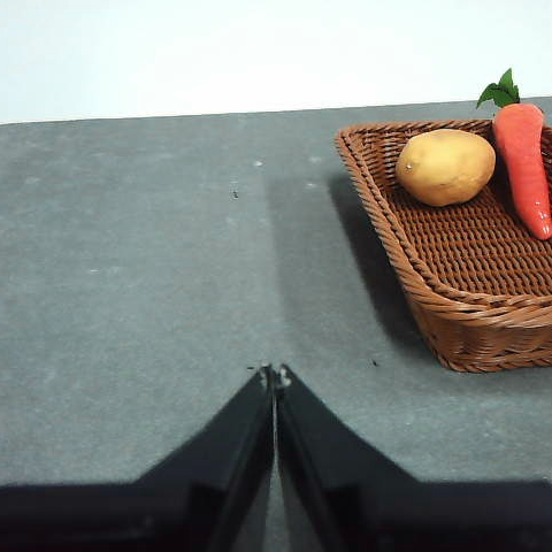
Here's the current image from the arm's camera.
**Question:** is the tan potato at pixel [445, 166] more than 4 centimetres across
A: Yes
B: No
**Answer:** A

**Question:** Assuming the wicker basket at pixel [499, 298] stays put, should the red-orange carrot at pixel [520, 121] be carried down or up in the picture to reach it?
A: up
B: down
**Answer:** B

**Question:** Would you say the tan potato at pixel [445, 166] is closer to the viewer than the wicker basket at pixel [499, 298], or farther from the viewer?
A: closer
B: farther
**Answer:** B

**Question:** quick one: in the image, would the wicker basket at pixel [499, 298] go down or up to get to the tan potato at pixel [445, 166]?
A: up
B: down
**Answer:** A

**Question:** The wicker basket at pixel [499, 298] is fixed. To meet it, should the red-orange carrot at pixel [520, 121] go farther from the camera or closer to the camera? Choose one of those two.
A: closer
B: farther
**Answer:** A

